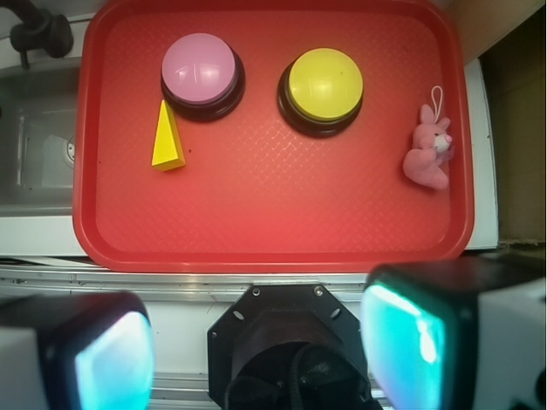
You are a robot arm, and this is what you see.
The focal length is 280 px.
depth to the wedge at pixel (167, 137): 280 mm.
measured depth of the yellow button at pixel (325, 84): 273 mm.
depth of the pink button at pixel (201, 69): 273 mm.
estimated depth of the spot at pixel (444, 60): 306 mm.
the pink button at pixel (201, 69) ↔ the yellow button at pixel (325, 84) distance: 123 mm.
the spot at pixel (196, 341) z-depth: 299 mm.
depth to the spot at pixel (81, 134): 293 mm.
